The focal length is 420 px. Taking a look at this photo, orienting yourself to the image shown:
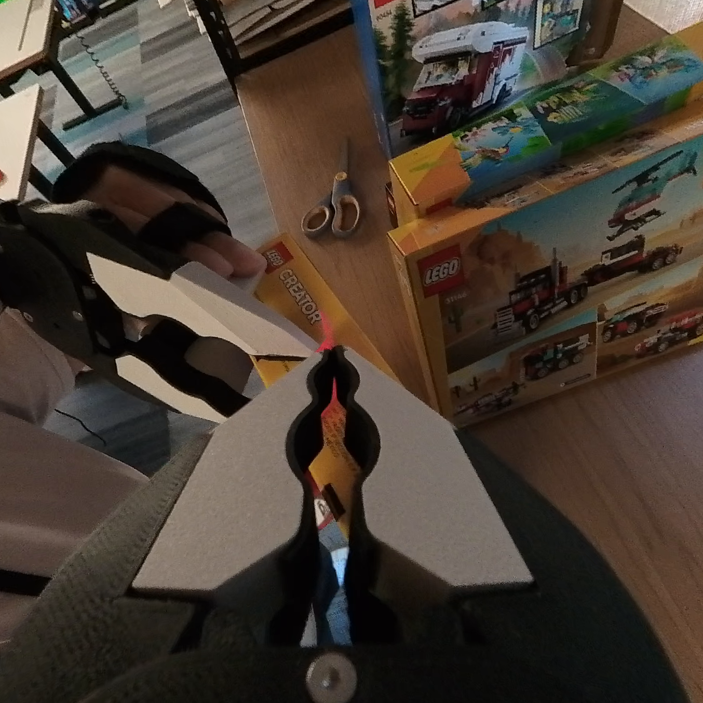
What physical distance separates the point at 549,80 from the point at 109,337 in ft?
2.12

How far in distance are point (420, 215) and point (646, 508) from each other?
0.30 meters

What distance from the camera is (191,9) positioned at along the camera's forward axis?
0.90m

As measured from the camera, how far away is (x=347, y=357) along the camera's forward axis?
4.97 inches

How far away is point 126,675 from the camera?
47mm

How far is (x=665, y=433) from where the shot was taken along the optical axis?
370mm

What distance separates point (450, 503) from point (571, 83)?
1.231 ft

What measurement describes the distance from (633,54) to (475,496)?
40.4 centimetres

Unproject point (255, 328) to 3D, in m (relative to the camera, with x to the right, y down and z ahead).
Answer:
(-0.038, -0.007, 0.165)

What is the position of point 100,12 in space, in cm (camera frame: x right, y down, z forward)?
(-272.2, -360.2, 483.0)

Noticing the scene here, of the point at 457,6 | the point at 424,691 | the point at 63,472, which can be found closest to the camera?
the point at 424,691

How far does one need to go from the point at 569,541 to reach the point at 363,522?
0.04 metres

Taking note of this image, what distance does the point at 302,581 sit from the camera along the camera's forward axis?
72mm

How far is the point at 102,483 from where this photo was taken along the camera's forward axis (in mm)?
395

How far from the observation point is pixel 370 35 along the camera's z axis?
502 millimetres

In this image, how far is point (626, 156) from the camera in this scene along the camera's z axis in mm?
292

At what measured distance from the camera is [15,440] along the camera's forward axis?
1.174 feet

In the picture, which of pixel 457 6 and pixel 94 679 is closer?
pixel 94 679

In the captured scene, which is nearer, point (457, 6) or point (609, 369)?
point (609, 369)

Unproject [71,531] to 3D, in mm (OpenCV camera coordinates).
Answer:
(-246, 161, 346)

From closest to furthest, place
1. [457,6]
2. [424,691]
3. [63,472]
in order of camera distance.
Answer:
[424,691]
[63,472]
[457,6]

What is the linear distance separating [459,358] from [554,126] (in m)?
0.18

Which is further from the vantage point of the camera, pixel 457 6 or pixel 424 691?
pixel 457 6
